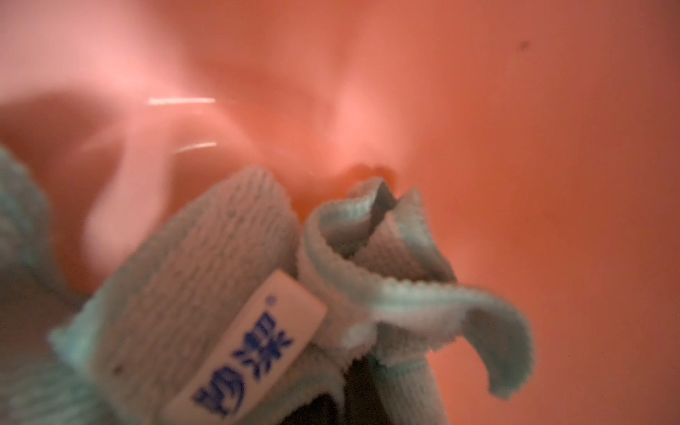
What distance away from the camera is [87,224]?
6.3 centimetres

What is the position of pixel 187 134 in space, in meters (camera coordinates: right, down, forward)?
(-0.040, -0.019, 0.065)

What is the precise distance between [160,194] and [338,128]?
0.054m

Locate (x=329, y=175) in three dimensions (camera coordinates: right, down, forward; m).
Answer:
(-0.002, -0.010, 0.076)

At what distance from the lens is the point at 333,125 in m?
0.070

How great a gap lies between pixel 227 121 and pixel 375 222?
0.056 meters

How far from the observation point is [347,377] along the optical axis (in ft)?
0.222

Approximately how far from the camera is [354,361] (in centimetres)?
7.2

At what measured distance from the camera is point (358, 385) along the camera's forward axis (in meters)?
0.064

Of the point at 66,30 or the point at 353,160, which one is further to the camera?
the point at 353,160

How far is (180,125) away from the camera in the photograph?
0.063 m

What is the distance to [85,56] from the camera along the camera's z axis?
48mm

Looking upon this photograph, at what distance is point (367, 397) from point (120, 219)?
0.080 m

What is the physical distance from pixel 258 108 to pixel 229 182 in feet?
0.068

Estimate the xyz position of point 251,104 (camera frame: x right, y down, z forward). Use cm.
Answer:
(-2.3, -2.6, 6.5)

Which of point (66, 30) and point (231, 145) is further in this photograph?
point (231, 145)

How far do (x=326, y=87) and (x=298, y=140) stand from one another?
0.016 m

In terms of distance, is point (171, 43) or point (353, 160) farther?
point (353, 160)

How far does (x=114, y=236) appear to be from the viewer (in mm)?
66

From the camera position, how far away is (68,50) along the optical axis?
0.046m
